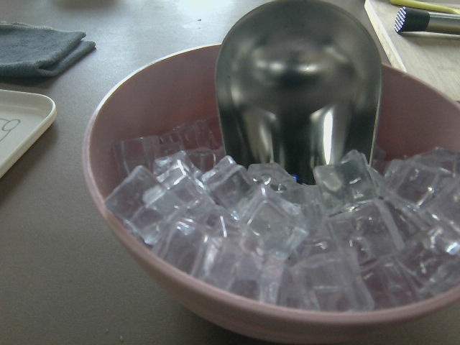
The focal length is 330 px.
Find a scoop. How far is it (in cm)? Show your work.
Position in the image: (299, 65)
Opposite edges: (216, 92), (380, 92)
Span in the image = 380 − 216 = 164 px
Actual span ≈ 9.9 cm
Depth = focal length × actual span / span in the image = 330 × 9.9 / 164 = 19.9 cm
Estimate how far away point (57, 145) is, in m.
0.30
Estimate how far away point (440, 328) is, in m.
0.19
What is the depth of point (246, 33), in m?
0.20
